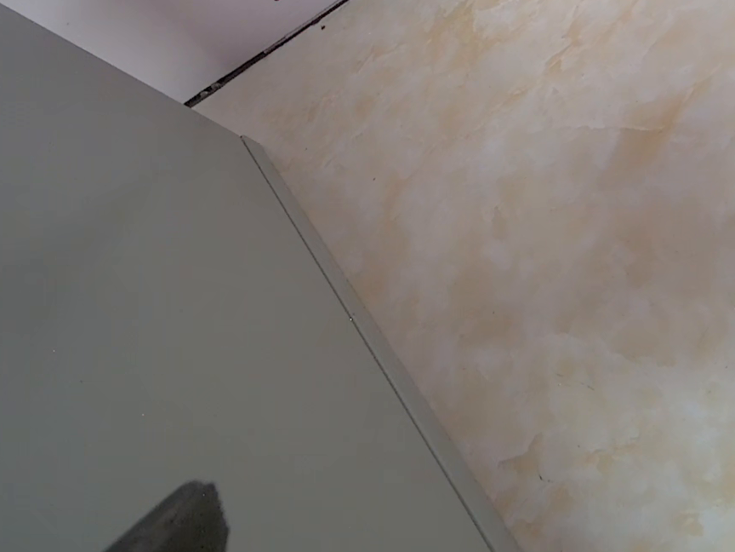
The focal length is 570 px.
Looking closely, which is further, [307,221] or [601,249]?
[307,221]

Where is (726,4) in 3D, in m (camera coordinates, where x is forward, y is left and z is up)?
(0.271, -0.201, 0.141)

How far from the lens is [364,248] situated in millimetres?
439

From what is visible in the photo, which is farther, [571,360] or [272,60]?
[272,60]

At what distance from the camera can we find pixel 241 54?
722 mm

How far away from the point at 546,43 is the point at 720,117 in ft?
0.460

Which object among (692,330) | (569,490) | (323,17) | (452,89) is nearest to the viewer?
(692,330)

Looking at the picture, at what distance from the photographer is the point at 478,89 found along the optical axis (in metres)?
0.398

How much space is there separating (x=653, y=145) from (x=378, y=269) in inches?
8.17

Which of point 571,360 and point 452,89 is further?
point 452,89

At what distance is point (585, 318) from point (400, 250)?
0.505 ft

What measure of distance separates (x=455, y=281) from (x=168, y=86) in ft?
1.872

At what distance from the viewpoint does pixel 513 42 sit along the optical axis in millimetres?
387

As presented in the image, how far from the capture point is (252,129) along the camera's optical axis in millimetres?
626

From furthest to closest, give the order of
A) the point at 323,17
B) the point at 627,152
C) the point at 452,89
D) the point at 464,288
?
the point at 323,17, the point at 452,89, the point at 464,288, the point at 627,152

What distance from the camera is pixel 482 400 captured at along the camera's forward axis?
325mm

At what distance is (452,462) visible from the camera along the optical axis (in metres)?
0.317

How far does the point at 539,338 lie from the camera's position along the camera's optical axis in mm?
309

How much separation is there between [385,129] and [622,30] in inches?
8.08

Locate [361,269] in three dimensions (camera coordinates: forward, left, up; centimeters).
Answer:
(43.3, 0.1, 0.7)

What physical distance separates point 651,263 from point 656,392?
59 mm

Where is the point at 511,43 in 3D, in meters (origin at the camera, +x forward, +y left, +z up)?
(0.387, -0.103, 0.157)

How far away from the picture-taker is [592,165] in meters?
0.310
